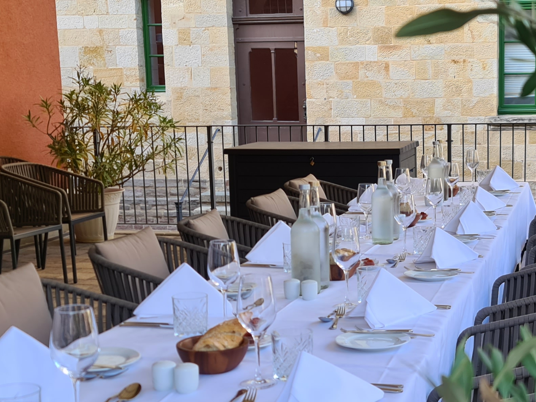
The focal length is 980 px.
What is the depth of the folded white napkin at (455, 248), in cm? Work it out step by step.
Opposite edges: (431, 254), (478, 254)
True span ≈ 15.9 cm
Span in the image = 478 - 431 = 47 px
Distance = focal length × true span / span in the image = 980 × 15.9 / 47 = 331.5 cm
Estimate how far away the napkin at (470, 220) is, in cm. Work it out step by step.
Opposite edges: (444, 226), (497, 230)
True span ≈ 21.6 cm
Span in the image = √((497 - 444)² + (230 - 226)²) = 53 px
Distance = focal length × true span / span in the image = 980 × 21.6 / 53 = 399.4 cm
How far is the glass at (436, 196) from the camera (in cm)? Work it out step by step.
Opposite edges: (437, 177), (435, 220)
True span ≈ 17.6 cm
Span in the image = √((437 - 435)² + (220 - 177)²) = 43 px
Distance = focal length × true span / span in the image = 980 × 17.6 / 43 = 401.1 cm
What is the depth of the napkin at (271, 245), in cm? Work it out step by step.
Opposite edges: (285, 222), (251, 262)
True span ≈ 17.6 cm
Span in the image = √((285 - 251)² + (262 - 222)²) = 52 px
Distance = focal length × true span / span in the image = 980 × 17.6 / 52 = 331.7 cm
